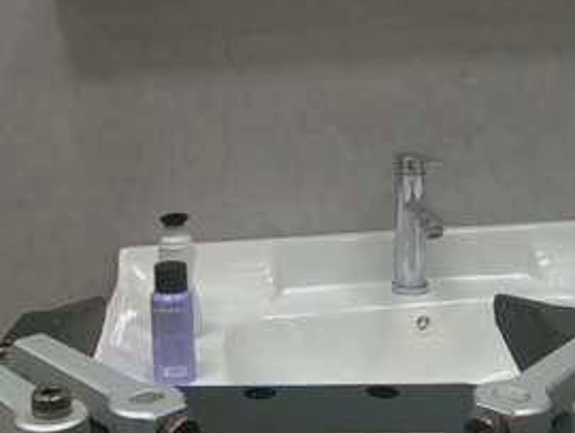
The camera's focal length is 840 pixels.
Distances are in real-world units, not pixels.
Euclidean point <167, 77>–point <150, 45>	1.9in
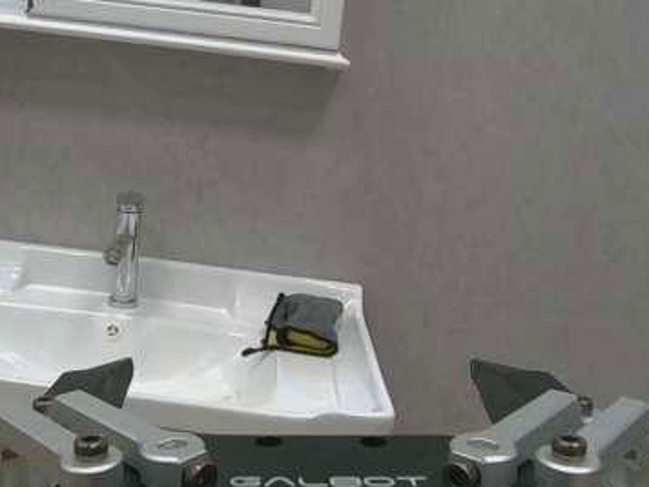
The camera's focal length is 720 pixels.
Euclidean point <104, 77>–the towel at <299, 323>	20.4in
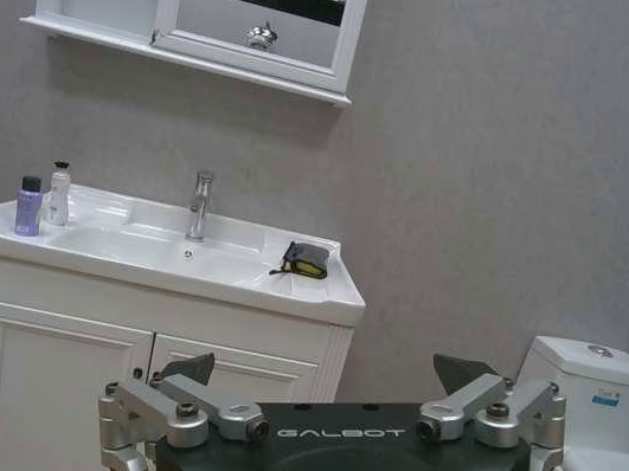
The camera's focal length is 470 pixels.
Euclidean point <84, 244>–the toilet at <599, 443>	59.6in
